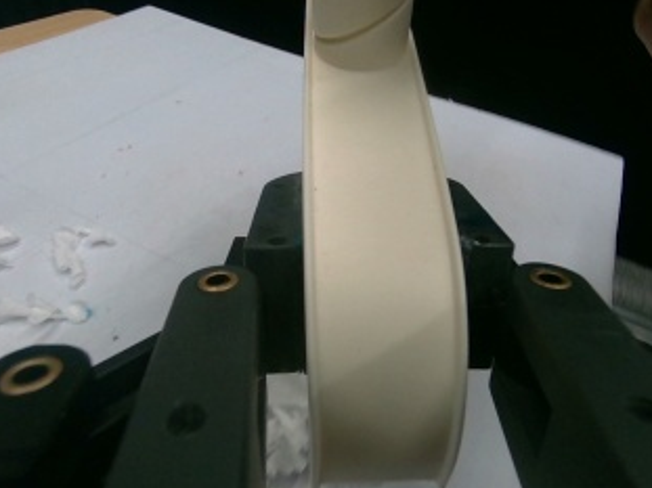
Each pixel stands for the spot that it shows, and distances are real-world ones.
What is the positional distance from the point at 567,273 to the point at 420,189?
30 mm

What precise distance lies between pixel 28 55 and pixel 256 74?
0.631 ft

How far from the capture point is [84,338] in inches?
7.85

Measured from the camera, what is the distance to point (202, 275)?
0.08 metres

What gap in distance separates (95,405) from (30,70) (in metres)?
0.41

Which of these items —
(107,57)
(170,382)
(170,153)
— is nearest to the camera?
(170,382)

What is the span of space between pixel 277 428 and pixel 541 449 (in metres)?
0.13

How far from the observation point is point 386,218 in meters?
0.08

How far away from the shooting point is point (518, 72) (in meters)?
0.59

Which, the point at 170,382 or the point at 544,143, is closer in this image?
the point at 170,382

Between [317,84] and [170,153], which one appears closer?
[317,84]

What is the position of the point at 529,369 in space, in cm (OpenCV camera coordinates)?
(3.2, 2.0, 7.1)

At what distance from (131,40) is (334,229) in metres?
0.45

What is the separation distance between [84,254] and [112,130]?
0.406 ft

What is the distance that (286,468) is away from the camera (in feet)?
0.55

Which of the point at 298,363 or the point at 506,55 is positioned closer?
the point at 298,363

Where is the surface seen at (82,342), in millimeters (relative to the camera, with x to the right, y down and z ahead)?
(-105, 43, 198)

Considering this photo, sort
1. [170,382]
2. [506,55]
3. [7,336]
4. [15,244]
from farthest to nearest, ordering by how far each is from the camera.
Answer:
[506,55] → [15,244] → [7,336] → [170,382]

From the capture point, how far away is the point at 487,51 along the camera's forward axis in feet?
1.93

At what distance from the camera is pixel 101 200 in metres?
0.27

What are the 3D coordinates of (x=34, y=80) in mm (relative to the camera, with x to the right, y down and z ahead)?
(-229, -129, 360)

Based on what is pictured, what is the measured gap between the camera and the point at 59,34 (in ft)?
1.49

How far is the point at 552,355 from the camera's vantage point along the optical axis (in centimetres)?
6.3
